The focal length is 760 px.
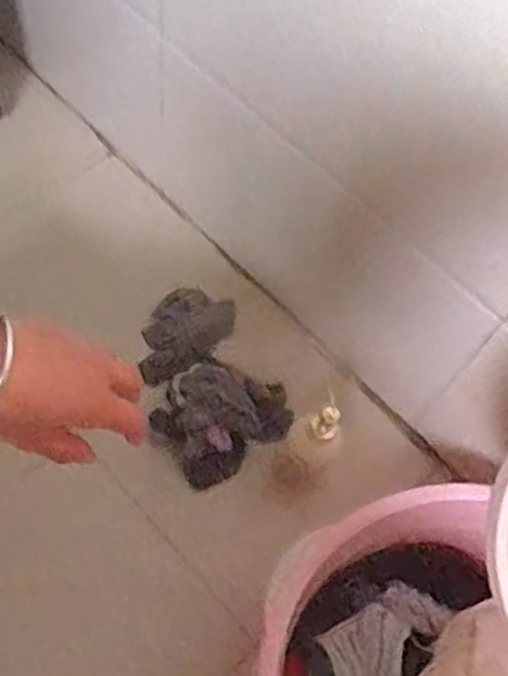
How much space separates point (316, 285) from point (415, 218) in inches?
9.60

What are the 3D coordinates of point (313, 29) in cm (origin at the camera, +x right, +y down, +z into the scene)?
(5.0, -27.1, 67.1)

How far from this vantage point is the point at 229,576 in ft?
2.669

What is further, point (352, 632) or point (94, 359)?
point (352, 632)

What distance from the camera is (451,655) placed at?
705 mm

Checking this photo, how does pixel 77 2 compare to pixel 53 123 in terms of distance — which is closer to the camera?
pixel 77 2

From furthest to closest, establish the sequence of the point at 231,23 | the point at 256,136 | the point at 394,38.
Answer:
the point at 256,136, the point at 231,23, the point at 394,38

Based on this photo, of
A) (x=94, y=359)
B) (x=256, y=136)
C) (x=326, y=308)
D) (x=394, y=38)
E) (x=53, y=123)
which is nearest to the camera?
(x=94, y=359)

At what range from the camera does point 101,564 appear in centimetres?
81.0

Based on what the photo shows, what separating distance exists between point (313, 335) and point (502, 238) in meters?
0.364

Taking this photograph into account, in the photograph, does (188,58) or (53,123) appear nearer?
(188,58)

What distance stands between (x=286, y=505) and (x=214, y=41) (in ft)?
1.643

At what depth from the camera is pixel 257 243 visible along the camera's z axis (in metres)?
0.950

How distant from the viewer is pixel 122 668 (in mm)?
775

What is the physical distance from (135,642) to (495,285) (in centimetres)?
50.3

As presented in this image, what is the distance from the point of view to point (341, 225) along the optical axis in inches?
33.84

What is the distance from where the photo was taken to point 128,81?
952 millimetres

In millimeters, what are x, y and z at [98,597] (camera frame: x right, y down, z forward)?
(-167, 275, 801)

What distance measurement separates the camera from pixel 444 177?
25.27 inches

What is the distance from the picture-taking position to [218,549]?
2.704ft

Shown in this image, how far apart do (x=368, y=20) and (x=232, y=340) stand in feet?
1.524

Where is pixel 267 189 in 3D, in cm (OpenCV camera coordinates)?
(1.4, -17.3, 88.1)

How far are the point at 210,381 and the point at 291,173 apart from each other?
0.808ft
